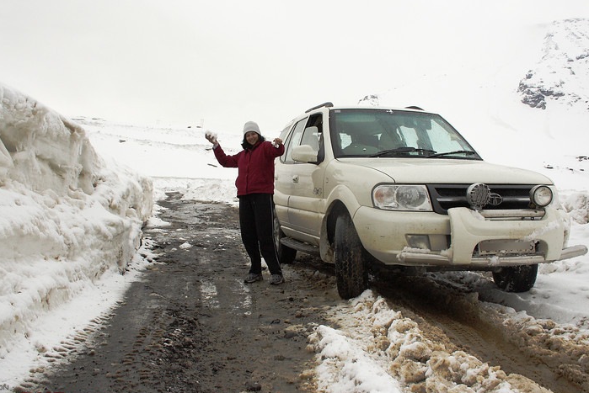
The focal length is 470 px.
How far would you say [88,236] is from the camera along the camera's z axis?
4.52m

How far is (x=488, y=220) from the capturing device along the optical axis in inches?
139

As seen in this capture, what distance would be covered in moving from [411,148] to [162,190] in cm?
1774

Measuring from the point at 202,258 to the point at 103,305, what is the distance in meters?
2.36

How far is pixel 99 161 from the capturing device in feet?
19.9

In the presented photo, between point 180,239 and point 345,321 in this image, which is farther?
point 180,239

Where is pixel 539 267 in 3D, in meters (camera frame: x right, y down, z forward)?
(2.65, 0.76, 5.07)

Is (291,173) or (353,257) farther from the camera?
(291,173)

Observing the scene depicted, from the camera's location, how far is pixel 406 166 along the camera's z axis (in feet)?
13.0

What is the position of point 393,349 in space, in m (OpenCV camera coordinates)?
(0.63, 0.98, 3.02)

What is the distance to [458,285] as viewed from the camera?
4.78 metres

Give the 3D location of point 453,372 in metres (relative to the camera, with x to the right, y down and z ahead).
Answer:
(0.88, 0.97, 2.59)

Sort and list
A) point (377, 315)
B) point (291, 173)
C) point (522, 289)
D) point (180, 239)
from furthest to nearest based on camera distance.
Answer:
point (180, 239) > point (291, 173) > point (522, 289) > point (377, 315)

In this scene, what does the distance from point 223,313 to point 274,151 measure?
1.88 meters

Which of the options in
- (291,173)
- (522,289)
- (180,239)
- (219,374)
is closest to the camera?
(219,374)

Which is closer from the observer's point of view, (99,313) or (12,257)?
(12,257)

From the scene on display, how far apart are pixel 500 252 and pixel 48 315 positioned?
134 inches

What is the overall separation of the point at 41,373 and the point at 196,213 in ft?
30.8

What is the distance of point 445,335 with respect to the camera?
3.34 metres

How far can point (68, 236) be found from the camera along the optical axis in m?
4.16

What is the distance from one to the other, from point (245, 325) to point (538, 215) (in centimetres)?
250

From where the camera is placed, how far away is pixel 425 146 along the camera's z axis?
483 cm

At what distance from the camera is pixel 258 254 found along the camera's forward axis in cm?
542
